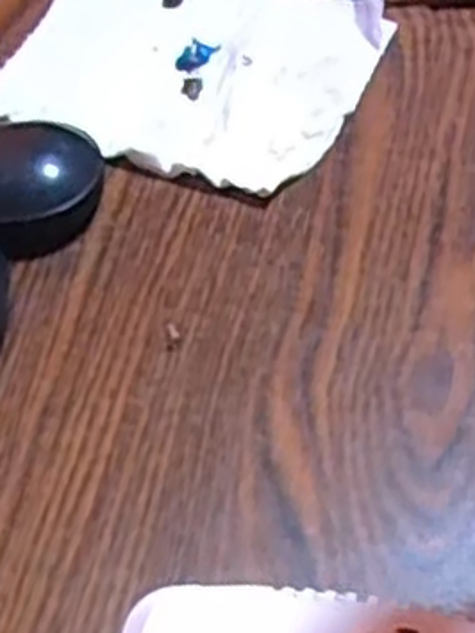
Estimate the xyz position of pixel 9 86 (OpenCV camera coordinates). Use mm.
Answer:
(-83, -83, 409)

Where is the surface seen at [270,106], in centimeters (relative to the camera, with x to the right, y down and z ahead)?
(1.2, -7.5, 40.7)

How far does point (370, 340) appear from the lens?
351mm

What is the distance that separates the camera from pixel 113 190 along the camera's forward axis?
0.388 metres

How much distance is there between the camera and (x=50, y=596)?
0.298m

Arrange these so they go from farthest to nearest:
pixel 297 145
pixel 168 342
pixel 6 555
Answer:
pixel 297 145 > pixel 168 342 > pixel 6 555

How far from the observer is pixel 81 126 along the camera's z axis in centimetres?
39.3

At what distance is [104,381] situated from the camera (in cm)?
34.1

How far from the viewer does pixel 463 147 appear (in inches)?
15.81

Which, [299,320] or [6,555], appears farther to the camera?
[299,320]

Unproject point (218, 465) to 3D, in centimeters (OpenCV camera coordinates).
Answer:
(-0.5, 4.3, 32.4)

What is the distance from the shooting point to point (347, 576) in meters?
0.304

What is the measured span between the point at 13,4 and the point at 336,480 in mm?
240

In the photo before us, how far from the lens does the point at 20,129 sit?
39.0 centimetres

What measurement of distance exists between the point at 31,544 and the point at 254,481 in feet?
0.212

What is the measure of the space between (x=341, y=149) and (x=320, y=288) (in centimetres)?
6.2

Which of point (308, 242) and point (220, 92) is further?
point (220, 92)

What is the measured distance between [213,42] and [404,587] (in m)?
0.223

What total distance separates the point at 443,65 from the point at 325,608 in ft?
0.776

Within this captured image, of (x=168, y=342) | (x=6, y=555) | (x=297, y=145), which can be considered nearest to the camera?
(x=6, y=555)

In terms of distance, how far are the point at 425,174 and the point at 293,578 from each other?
0.158 m

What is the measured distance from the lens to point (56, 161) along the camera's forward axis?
0.378 meters
